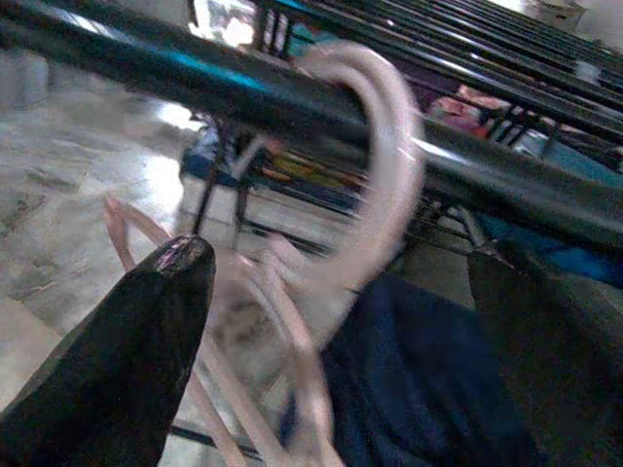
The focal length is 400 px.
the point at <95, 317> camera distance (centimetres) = 6.4
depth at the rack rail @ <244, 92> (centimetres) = 9.5
